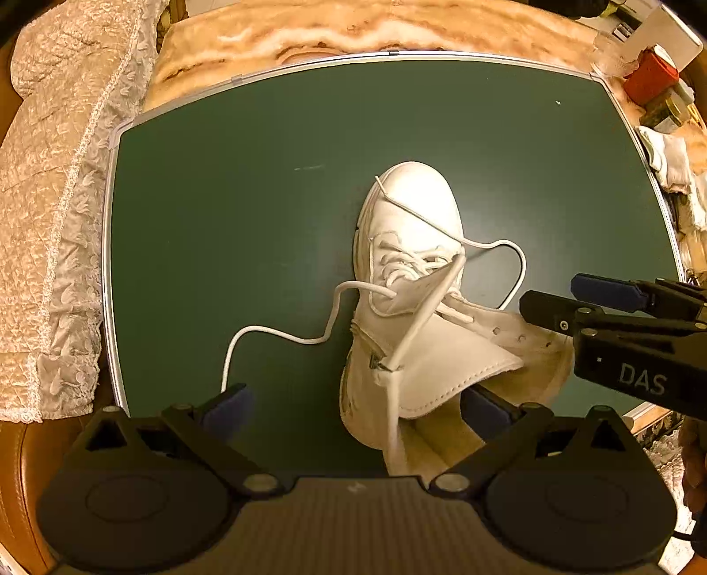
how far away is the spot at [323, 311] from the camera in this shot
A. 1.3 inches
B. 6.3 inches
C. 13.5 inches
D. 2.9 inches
C
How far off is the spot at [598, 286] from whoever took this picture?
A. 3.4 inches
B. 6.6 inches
B
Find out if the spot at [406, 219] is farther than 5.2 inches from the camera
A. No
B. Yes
B
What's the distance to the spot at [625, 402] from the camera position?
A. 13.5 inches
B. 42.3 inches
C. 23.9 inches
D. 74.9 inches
A
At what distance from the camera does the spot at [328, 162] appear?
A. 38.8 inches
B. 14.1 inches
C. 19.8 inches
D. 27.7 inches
B
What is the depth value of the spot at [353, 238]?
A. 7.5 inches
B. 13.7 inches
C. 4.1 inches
B
